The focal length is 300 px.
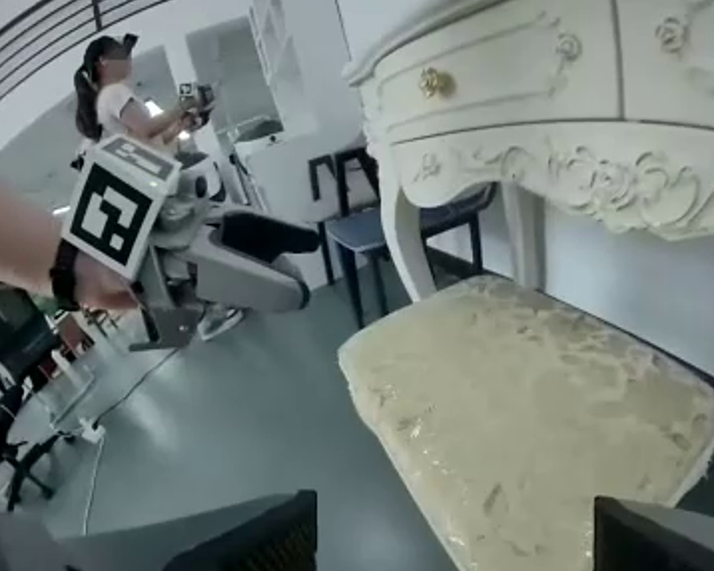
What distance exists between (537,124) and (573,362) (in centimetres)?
22.0

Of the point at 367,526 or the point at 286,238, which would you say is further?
the point at 367,526

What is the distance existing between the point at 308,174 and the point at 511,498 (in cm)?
158.5

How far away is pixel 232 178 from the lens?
2972mm

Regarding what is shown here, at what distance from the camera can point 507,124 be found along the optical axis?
26.7 cm

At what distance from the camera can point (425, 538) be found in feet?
1.55

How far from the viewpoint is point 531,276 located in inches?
30.78

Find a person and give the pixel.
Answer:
(114, 86)

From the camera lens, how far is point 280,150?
147.5cm

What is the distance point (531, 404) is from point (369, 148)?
54.3 centimetres

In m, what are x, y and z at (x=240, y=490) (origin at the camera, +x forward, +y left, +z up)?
(0.766, 0.375, -0.561)

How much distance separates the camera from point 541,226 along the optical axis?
29.39 inches

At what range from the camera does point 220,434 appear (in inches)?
39.60

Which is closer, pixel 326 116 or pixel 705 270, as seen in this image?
pixel 705 270

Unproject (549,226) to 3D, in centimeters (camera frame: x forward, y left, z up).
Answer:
(72.3, -51.3, 18.5)

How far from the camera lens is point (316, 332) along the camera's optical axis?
1318 millimetres

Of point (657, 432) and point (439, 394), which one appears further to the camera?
point (439, 394)

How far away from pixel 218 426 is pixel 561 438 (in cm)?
118.5
